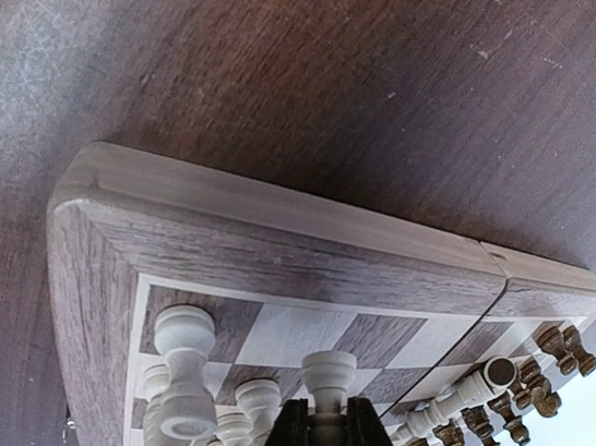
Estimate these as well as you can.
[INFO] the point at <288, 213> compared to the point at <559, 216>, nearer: The point at <288, 213>.
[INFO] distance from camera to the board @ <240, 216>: 0.08 m.
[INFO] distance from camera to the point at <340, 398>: 0.09 m.
